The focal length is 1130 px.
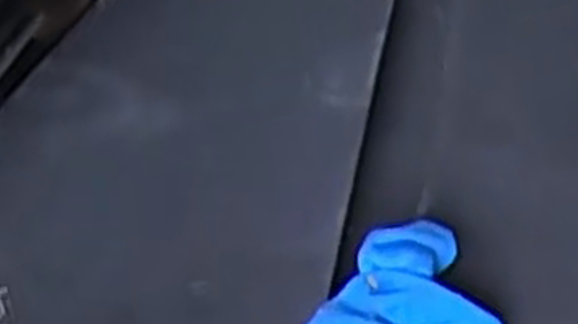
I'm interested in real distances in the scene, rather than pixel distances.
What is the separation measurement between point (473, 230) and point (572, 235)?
2.22 inches

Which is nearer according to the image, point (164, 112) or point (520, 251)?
point (520, 251)

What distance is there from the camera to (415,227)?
0.570 meters

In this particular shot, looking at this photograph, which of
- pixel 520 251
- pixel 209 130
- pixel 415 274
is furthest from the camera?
pixel 209 130

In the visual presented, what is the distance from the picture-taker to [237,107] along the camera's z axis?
715mm

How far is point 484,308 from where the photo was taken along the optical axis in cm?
54.5

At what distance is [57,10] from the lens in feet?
3.004

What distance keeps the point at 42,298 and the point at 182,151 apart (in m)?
0.141

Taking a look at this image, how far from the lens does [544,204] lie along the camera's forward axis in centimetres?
65.6

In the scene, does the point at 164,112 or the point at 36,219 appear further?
the point at 164,112

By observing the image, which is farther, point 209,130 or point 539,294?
point 209,130

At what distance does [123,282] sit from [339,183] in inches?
5.46

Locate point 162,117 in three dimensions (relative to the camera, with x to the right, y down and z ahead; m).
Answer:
(-0.079, -0.028, 0.703)

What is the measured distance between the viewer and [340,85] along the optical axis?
0.727 meters

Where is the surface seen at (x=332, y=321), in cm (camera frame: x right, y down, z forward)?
(2.1, 7.7, 55.1)

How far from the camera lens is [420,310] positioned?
0.539 meters

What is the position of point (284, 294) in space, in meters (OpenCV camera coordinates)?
(-0.003, 0.067, 0.575)

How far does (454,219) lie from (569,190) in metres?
0.089

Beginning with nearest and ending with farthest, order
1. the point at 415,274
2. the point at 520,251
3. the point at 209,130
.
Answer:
the point at 415,274
the point at 520,251
the point at 209,130

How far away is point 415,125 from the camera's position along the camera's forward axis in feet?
2.347

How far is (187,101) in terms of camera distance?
722 mm

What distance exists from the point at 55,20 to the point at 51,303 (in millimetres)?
414

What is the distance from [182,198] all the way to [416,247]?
0.141 metres
